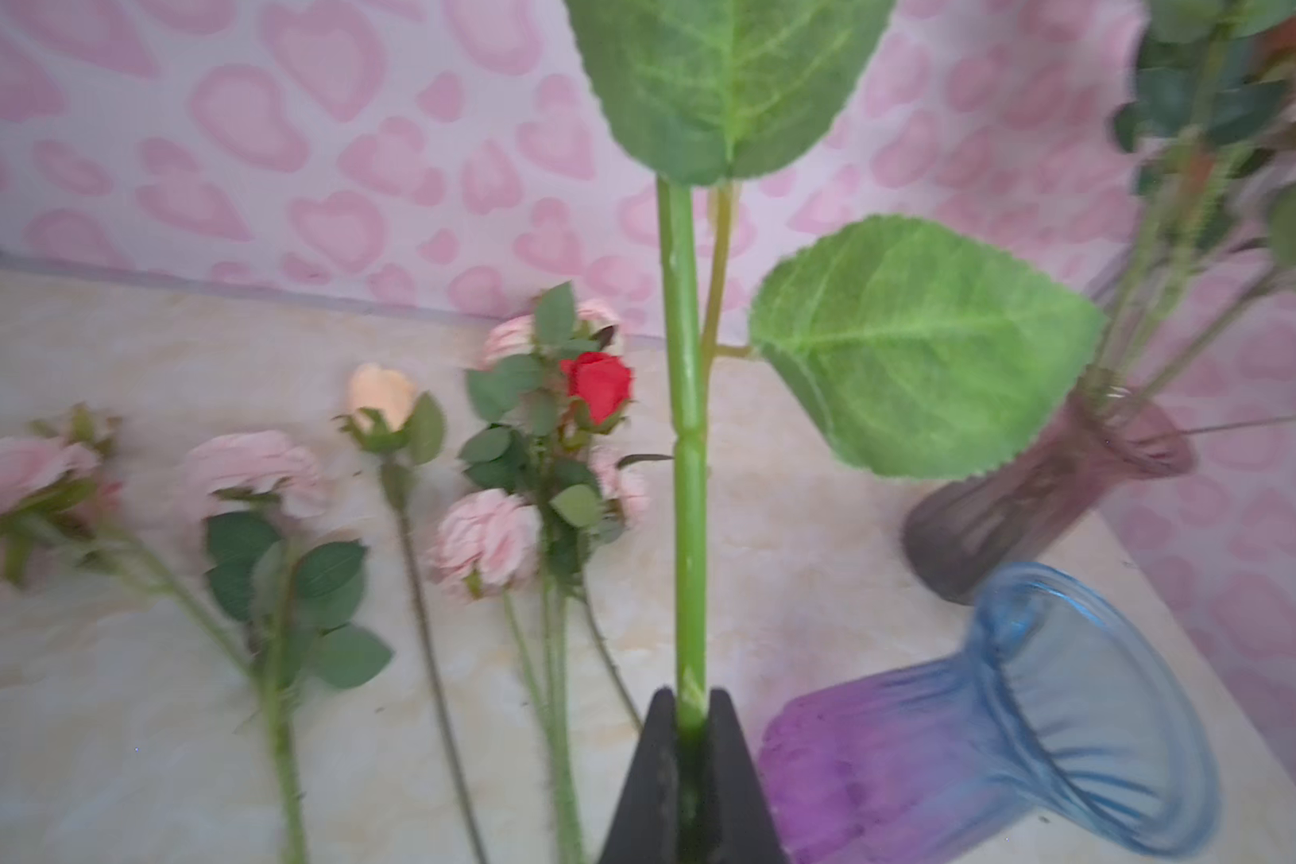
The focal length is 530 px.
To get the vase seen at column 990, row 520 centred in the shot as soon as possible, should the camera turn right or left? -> Right
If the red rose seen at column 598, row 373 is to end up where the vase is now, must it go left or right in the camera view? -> Right
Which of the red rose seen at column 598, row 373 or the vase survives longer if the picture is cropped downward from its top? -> The vase
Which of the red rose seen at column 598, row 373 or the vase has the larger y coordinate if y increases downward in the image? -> The vase
